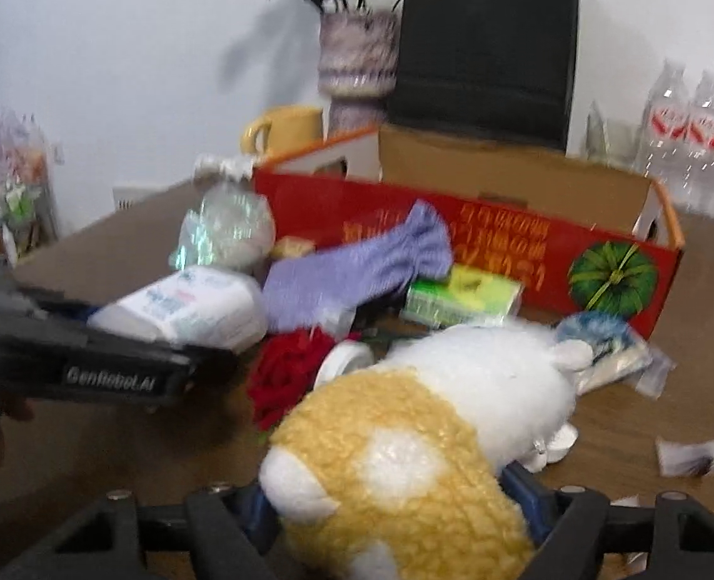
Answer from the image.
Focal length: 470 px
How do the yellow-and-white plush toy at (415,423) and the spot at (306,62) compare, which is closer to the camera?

The yellow-and-white plush toy at (415,423)

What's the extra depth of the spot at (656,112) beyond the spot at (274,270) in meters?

~0.180 m

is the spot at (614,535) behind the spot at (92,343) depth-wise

No

